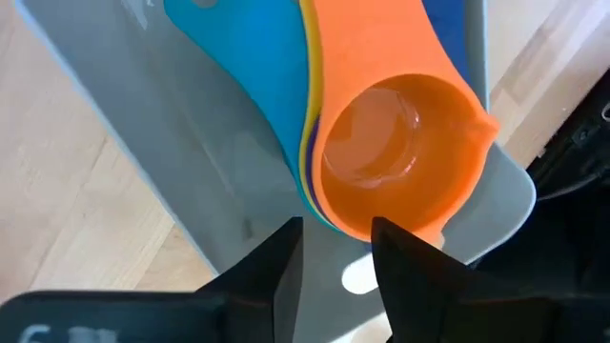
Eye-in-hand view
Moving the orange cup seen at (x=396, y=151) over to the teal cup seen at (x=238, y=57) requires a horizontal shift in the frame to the left.
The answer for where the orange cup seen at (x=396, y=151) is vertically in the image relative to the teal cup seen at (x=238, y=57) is down.
